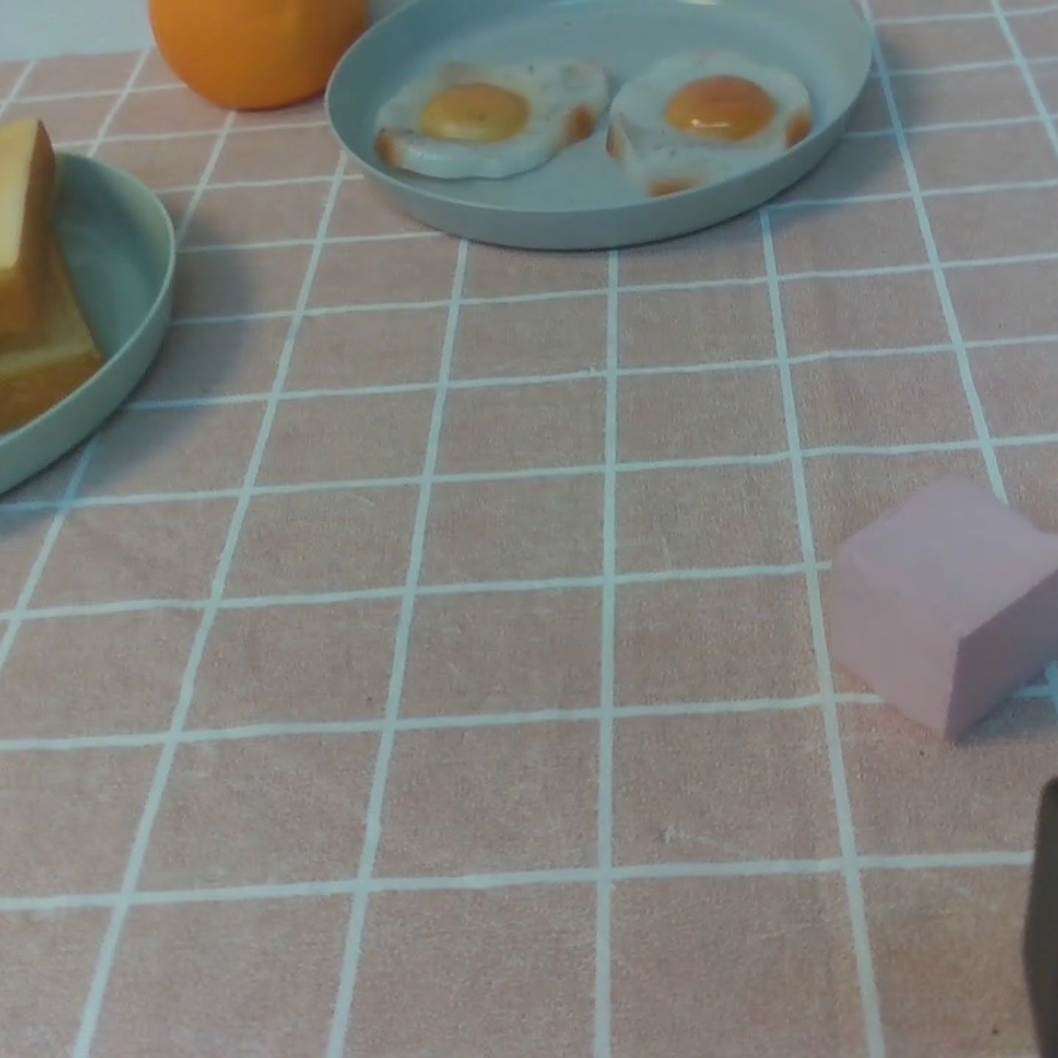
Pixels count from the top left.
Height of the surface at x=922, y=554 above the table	3.6 cm
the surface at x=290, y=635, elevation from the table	0.0 cm
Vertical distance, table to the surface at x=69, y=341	2.2 cm
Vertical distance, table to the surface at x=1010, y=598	3.7 cm
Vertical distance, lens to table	22.9 cm
